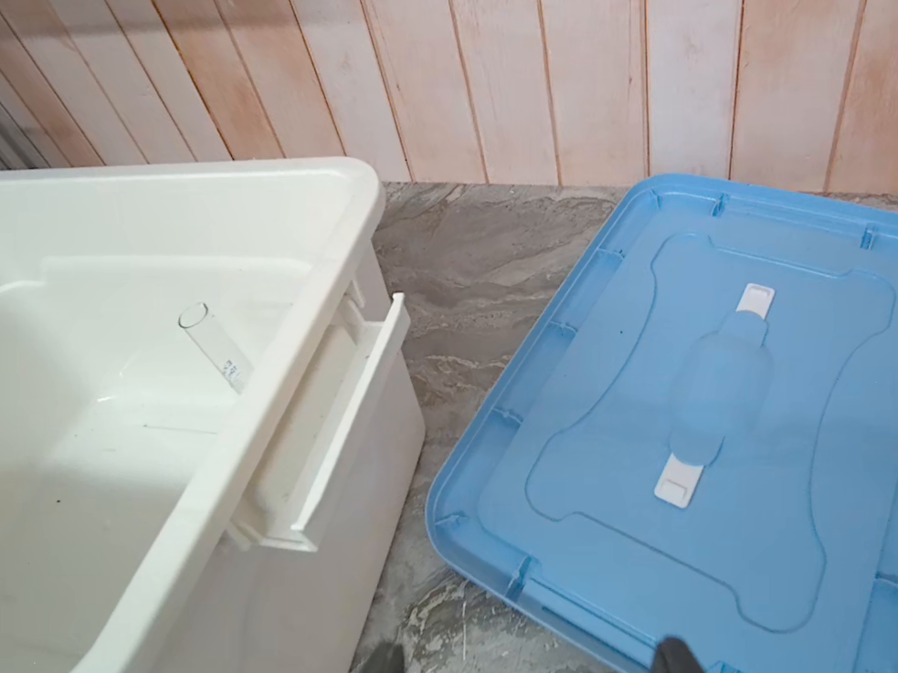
If this photo were rotated 180 degrees, would the blue lid end up right of centre?
1: no 2: yes
1
Is the blue lid closer to the right or left edge of the photo?
1: right 2: left
1
Suppose the lens faces north horizontally: is the white bin @ column 30, row 549 more to the east or west of the image centre?
1: east 2: west
2
Once the photo is flipped left to right, which side of the frame holds the white bin @ column 30, row 549, left or right?
1: right 2: left
1
